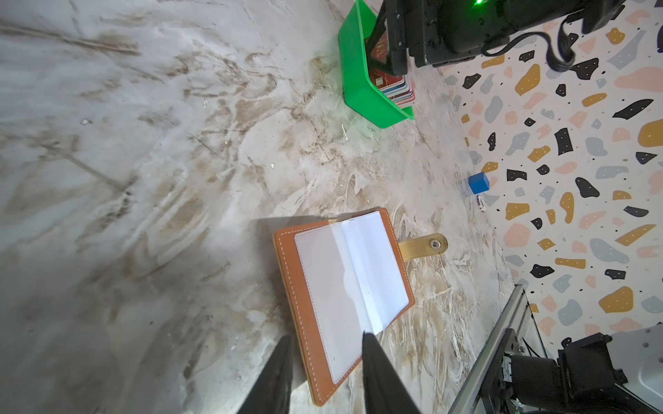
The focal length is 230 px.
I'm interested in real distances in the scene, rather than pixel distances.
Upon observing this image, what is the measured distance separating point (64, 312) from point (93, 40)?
13.2 centimetres

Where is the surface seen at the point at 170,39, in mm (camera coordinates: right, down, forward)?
(-105, -110, 156)

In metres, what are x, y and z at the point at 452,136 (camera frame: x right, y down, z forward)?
(0.285, -0.168, 0.534)

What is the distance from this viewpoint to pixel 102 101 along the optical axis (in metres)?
0.123

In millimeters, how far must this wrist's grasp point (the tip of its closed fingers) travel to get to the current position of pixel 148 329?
88

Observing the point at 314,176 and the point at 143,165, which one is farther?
the point at 314,176

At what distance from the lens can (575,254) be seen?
54.1cm

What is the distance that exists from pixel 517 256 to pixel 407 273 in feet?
1.747

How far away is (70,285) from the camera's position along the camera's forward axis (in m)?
0.099

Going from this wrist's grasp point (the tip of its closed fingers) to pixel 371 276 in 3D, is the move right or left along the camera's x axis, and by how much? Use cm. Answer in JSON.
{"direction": "right", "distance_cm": 3.9}

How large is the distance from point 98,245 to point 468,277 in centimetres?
44.4

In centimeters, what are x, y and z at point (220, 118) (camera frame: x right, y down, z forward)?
(-7.6, -6.4, 16.5)

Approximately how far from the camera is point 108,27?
134 millimetres

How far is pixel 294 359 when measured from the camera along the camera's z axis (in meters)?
0.156

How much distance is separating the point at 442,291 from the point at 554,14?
27.4cm

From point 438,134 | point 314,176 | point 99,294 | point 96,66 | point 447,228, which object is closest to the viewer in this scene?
point 99,294

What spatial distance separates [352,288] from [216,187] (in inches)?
4.90

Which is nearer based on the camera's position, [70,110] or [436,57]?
[70,110]

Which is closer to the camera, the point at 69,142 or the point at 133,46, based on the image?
the point at 69,142

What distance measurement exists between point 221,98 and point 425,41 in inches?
7.70

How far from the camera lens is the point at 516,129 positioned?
0.589 metres

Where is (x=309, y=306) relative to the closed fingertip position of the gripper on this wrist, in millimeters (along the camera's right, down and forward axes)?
(-12, 6, 57)

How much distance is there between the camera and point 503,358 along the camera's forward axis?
36.5 centimetres

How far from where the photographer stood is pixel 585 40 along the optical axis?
19.63 inches

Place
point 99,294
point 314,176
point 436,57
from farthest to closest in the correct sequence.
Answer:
point 436,57, point 314,176, point 99,294

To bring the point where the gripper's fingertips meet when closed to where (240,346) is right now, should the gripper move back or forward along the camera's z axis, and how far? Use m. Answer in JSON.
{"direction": "forward", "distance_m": 0.041}

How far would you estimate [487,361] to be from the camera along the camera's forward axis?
0.345 meters
